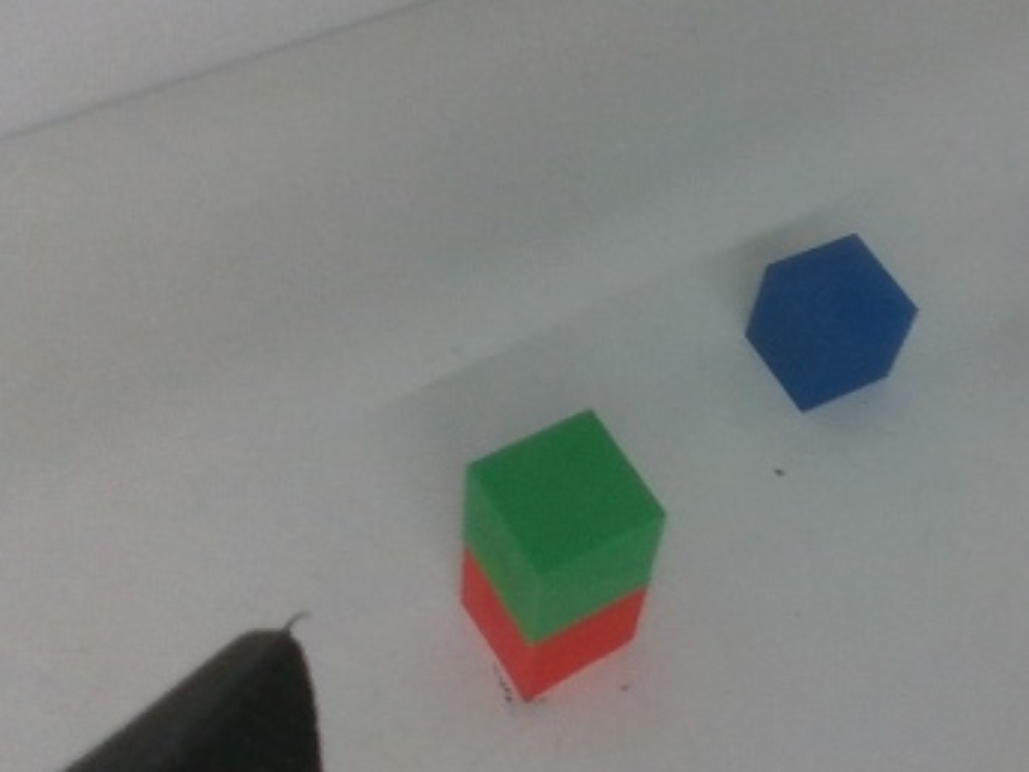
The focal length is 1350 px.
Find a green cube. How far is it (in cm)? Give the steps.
Pixel: (560, 507)
Edge pixels: (518, 441), (606, 605)
Span in the image = √((606 - 518)² + (605 - 441)²) = 186 px
Actual span ≈ 6.7 cm
Depth = focal length · actual span / span in the image = 1350 · 6.7 / 186 = 48.6 cm
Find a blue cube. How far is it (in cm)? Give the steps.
Pixel: (836, 312)
Edge pixels: (785, 258), (874, 382)
Span in the image = √((874 - 785)² + (382 - 258)²) = 153 px
Actual span ≈ 7.0 cm
Depth = focal length · actual span / span in the image = 1350 · 7.0 / 153 = 61.8 cm
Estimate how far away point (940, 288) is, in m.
0.657
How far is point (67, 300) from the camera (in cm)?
60.0
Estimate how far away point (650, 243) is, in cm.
65.4
